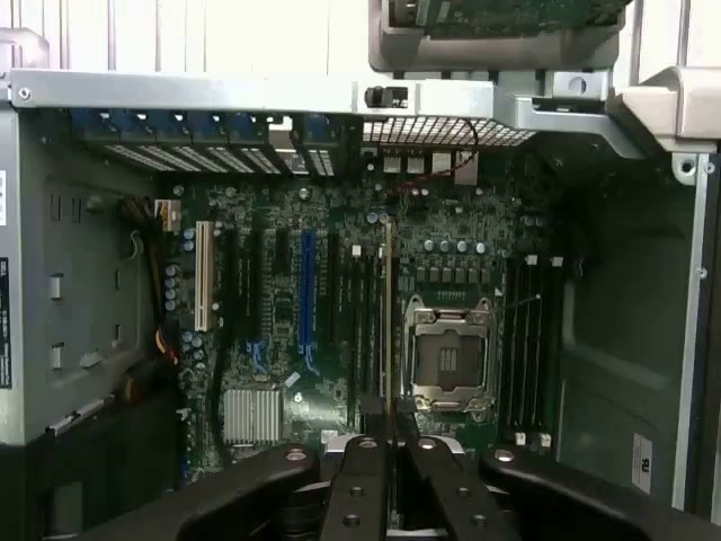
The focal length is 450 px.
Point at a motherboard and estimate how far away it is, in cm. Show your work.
Pixel: (323, 293)
Edges: (179, 327), (539, 294)
Size in the image = √((539 − 179)² + (327 − 294)²) = 362 px
Actual size ≈ 29.5 cm
Distance from the camera = focal length × actual size ÷ size in the image = 450 × 29.5 ÷ 362 = 36.7 cm
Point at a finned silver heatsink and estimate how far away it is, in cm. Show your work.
Pixel: (251, 410)
Edges: (224, 416), (282, 416)
Size in the image = 282 − 224 = 58 px
Actual size ≈ 4.7 cm
Distance from the camera = focal length × actual size ÷ size in the image = 450 × 4.7 ÷ 58 = 36.5 cm
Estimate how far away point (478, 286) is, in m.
0.362
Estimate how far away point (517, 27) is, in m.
0.330
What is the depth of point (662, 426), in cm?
24.5
